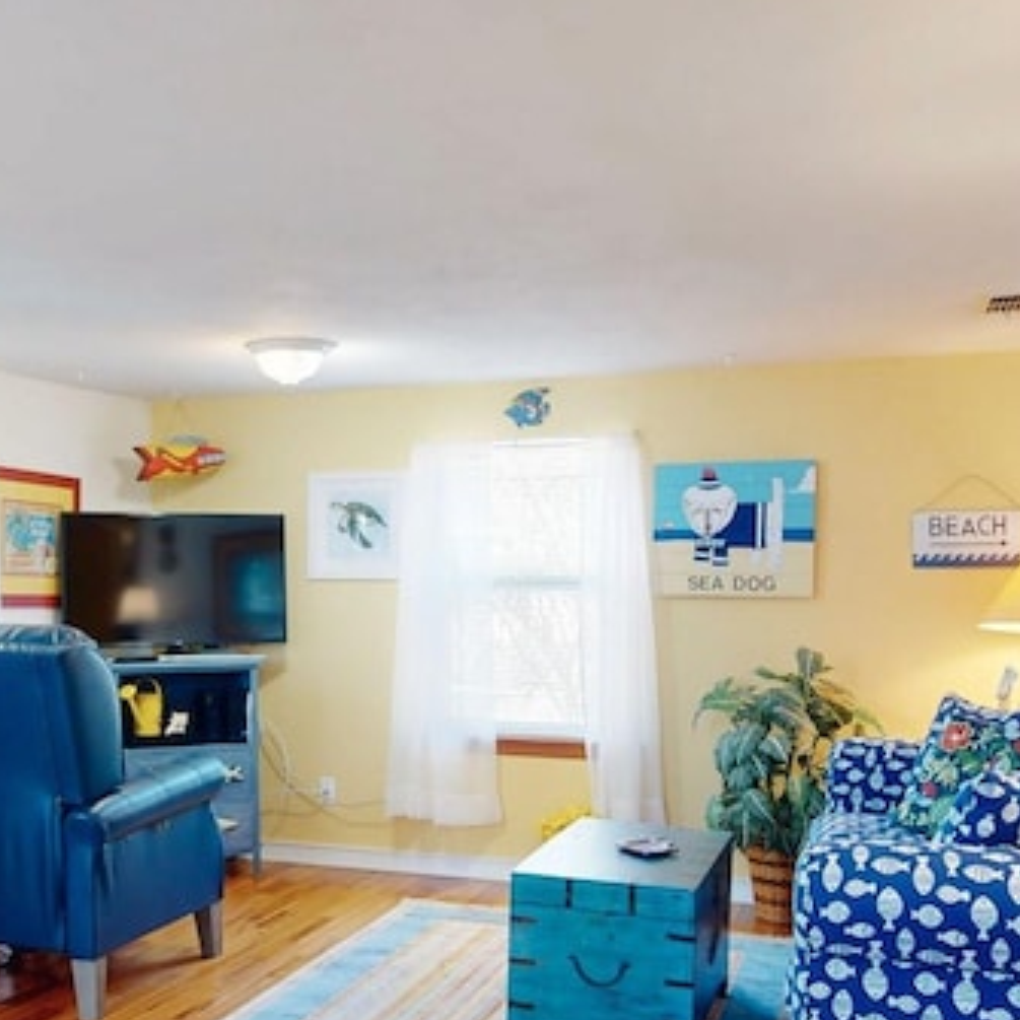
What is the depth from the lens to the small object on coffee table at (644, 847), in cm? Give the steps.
Edge pixels: (618, 847), (678, 847)
Real size across the line of sight: about 17.2 cm
Apparent size = 678 - 618 = 60 px
Focal length: about 1280 px
Distance = focal length * real size / apparent size = 1280 * 17.2 / 60 = 366.9 cm
